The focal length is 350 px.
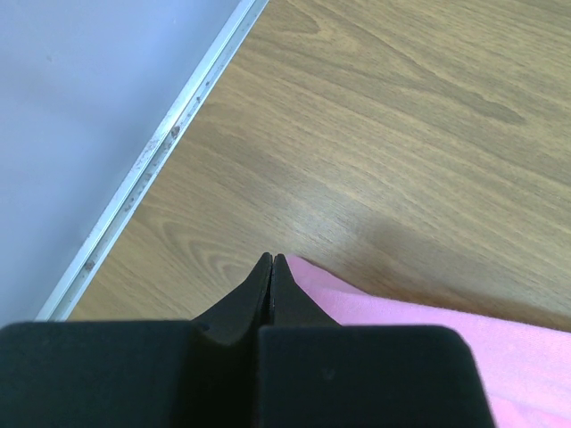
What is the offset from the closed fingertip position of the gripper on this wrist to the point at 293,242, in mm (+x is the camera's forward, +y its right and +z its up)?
(65, 10, 4)

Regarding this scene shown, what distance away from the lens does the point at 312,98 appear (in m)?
0.221

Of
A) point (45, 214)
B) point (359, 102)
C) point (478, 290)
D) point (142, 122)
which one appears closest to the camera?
point (478, 290)

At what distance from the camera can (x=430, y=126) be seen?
20.5 centimetres

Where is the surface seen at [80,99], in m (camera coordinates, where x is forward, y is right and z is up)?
(0.217, -0.130, 0.075)

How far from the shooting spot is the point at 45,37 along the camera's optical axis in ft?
0.599

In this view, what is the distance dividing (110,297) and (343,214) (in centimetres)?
16.6

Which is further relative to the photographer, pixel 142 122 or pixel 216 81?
pixel 142 122

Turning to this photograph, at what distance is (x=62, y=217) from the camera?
0.253 metres

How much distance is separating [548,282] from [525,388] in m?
0.056

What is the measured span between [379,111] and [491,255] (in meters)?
0.105

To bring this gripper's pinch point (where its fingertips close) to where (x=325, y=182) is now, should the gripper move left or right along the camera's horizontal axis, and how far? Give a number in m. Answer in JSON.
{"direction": "right", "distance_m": 0.029}

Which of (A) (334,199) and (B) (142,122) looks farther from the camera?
(B) (142,122)

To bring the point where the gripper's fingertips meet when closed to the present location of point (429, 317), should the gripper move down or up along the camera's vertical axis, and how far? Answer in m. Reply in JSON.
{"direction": "down", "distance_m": 0.035}

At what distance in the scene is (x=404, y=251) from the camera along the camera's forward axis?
20.1 centimetres

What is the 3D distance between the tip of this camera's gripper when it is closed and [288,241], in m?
0.066

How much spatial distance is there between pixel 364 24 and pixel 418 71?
0.153 ft

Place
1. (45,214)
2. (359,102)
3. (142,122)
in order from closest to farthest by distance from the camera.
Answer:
(359,102) < (45,214) < (142,122)

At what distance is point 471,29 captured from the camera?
205 millimetres

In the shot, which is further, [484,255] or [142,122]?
[142,122]

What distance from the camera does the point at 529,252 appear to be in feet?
0.616

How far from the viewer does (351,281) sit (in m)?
0.205

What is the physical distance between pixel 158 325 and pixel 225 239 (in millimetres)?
191

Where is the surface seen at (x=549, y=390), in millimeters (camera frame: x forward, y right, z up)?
(170, 129, -85)

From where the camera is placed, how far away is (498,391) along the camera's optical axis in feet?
0.580

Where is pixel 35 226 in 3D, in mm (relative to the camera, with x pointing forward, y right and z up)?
(240, -176, -5)

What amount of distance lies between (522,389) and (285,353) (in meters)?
0.198
